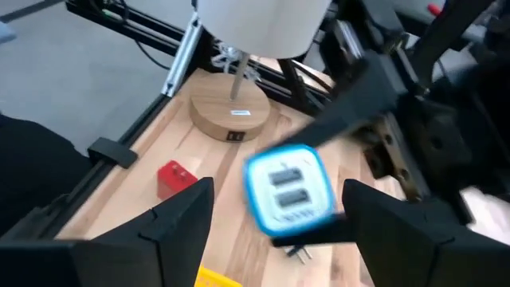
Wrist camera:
Operator: Compared with the blue-and-white charger block near x=288, y=183, is the red block near x=176, y=178 on the right or the left in the picture?
Robot: left
Operator: The blue-and-white charger block near x=288, y=183 is fixed in place. Closer to the camera or farther from it: which way does the red block near x=176, y=178 have to go to reach it?
Robot: closer
